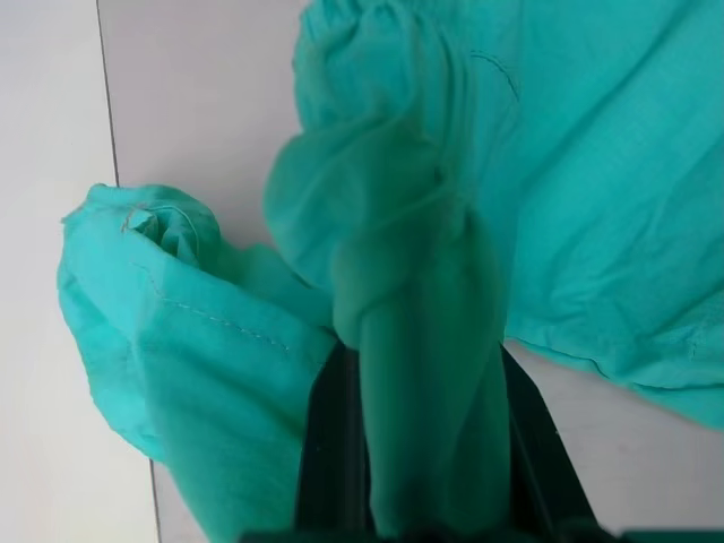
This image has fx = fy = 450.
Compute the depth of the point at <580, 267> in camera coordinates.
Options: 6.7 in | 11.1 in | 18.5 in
6.7 in
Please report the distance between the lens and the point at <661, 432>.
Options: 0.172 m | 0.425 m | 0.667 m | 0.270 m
0.172 m
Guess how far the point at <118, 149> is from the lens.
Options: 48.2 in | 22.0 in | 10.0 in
10.0 in
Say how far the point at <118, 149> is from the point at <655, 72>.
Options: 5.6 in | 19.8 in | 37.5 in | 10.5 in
10.5 in
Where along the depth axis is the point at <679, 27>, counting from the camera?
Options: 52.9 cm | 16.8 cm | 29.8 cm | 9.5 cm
16.8 cm
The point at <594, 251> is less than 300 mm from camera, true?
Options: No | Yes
Yes
